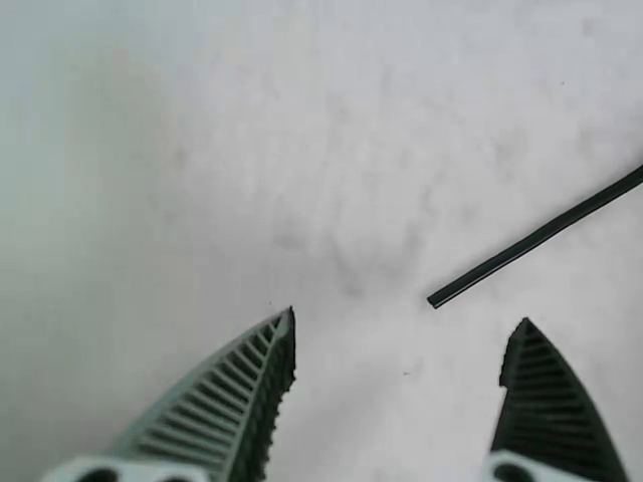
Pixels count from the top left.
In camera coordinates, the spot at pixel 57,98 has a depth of 7.5 in.
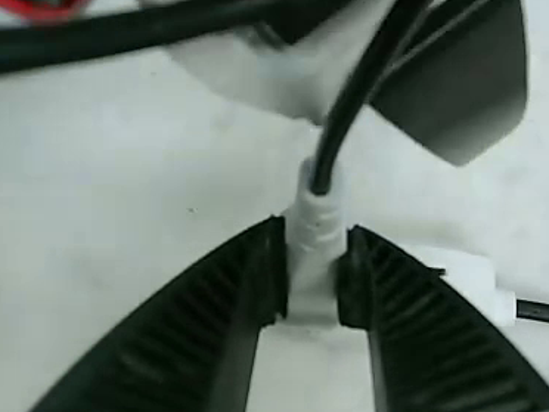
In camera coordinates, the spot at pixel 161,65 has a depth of 9.0 in.
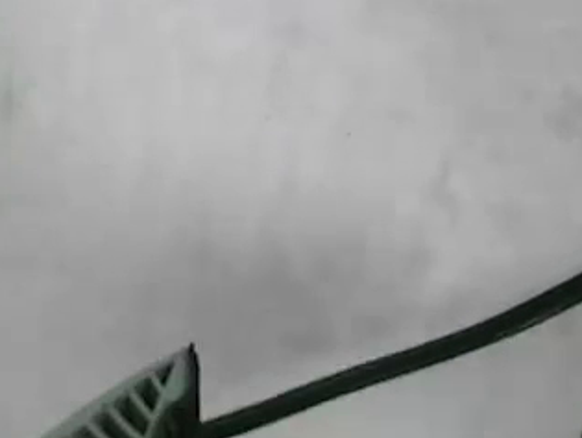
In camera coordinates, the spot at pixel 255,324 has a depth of 6.7 in.
